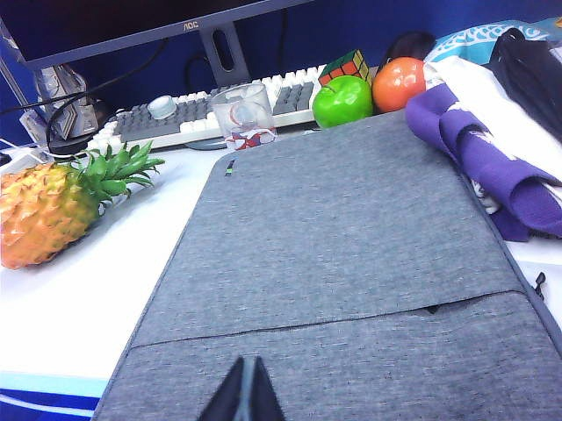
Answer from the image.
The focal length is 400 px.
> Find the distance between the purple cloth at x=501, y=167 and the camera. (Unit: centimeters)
29.8 centimeters
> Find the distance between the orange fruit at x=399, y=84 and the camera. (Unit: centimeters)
49.4 centimeters
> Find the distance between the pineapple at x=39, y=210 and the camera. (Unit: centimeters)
43.1 centimeters
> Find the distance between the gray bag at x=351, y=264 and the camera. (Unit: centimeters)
30.9 centimeters
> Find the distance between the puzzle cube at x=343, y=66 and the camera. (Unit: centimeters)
57.9 centimeters
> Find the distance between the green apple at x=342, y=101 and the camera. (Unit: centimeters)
51.7 centimeters
